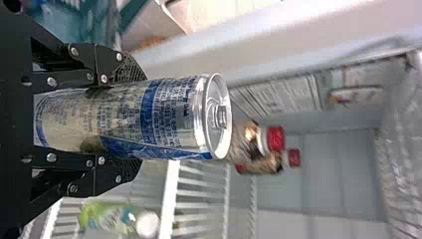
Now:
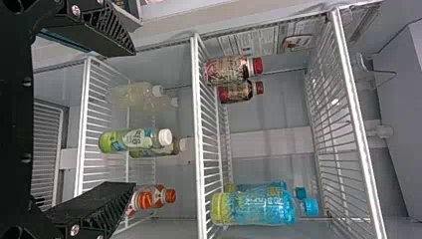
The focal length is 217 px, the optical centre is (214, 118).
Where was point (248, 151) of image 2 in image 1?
out of view
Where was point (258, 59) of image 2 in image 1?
[276, 129]
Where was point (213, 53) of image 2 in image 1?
hidden
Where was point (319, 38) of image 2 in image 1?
[397, 91]
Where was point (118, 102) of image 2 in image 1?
hidden
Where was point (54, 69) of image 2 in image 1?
hidden
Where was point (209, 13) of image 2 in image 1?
[197, 64]
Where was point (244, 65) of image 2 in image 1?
[253, 138]
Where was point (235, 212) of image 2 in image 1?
out of view
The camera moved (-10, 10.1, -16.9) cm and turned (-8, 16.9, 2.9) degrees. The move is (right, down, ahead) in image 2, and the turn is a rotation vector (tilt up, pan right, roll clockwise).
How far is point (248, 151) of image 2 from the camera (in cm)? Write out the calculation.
Same point in image 1: out of view, so can't triangulate
Estimated depth ≈ 72.7 cm
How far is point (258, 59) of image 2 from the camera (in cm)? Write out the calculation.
Same point in image 1: (276, 129)
Lens distortion: small
Without the rotation = (276, 129) rotated by (8, -16.9, -2.9) degrees = (210, 97)
Disparity in x = 210 - 258 = -48 px
Pixels from centre = 210 - 214 = -4 px
Depth = (focal length × move right - pixels from centre × move ahead) / disparity = (217 × (-10) - (-4) × (-16.9)) / (-48) = (-2170 - 67.6) / (-48) = -2237.6 / (-48) = 46.6 cm
